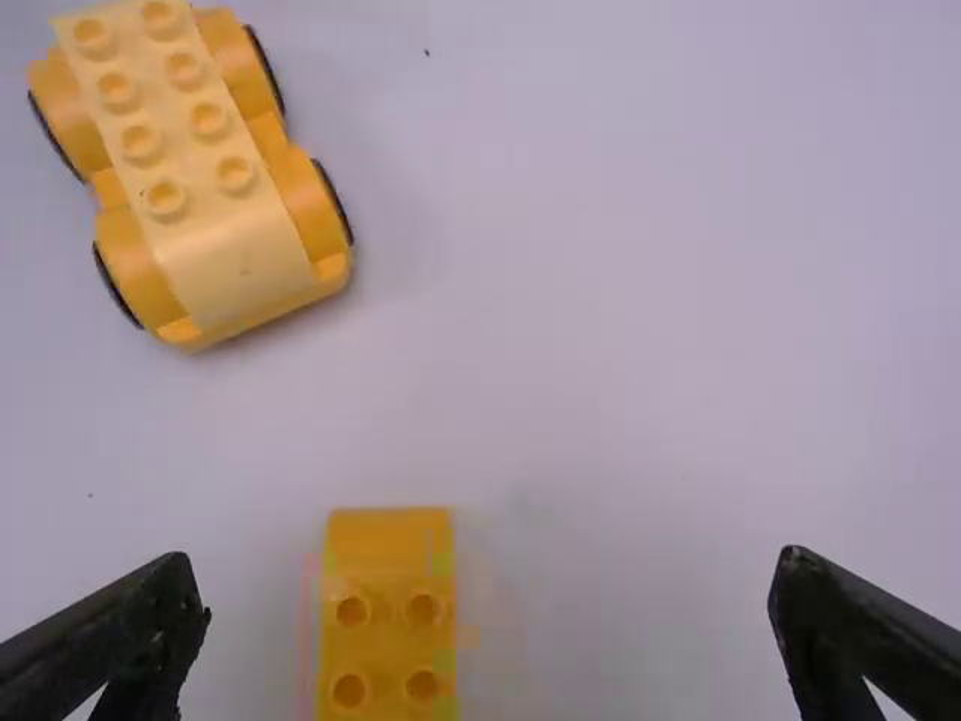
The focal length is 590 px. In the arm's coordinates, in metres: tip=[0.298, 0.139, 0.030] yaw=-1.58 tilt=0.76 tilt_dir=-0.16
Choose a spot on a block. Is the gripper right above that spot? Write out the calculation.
Block: at (386, 610)
Where the gripper would land: (459, 571)
Error right in the picture ≈ -0.017 m
Error up in the picture ≈ -0.008 m
Picture right, in the arm's axes = (cos(yaw), sin(yaw)) = (cos(-1.58), sin(-1.58)) = (-0.009, -1.000)
Picture up, in the arm's axes = (-sin(yaw), cos(yaw)) = (1.000, -0.009)
Move = error right × picture right + error up × picture up = -0.017 × (-0.009, -1.000) + (-0.008) × (1.000, -0.009) = (-0.008, 0.017) m
New position = tip + move = (0.298, 0.139) + (-0.008, 0.017) = (0.290, 0.156) m
Distance to move = √((-0.008)² + 0.017²) = 0.019 m
Lined up (within 0.02 m)? 0.019 < 0.02, so yes
